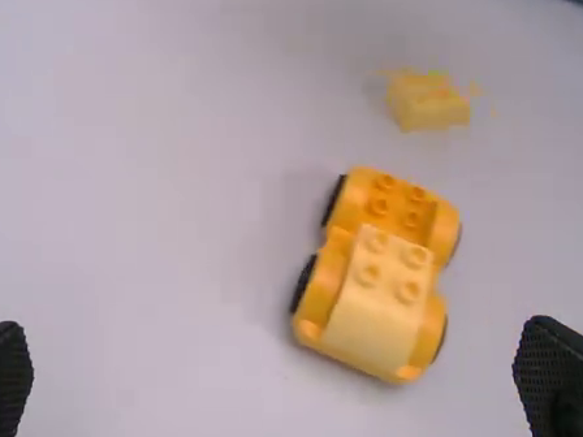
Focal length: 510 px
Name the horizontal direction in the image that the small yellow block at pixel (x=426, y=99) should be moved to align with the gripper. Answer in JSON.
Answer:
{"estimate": "left"}
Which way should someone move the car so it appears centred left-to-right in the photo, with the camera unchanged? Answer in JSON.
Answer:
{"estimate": "left"}
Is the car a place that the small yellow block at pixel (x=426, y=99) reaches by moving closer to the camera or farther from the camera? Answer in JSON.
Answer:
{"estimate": "closer"}
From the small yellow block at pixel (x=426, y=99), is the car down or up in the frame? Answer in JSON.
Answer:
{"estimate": "down"}
